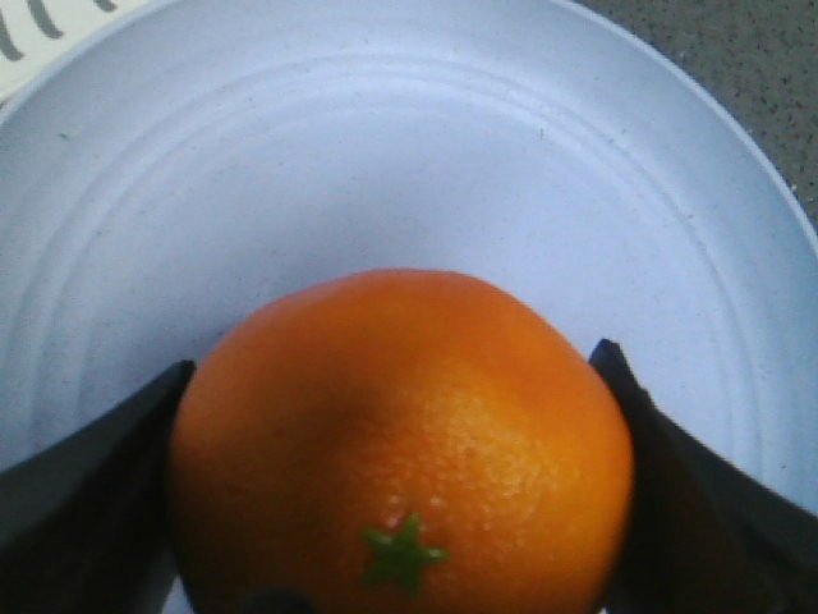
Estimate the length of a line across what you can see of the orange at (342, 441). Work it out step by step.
Physical span ≈ 6.6 cm
Edge pixels: (171, 441), (629, 441)
Span in the image = 629 - 171 = 458 px
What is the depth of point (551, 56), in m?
0.187
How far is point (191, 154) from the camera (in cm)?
16.9
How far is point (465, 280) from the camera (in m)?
0.104
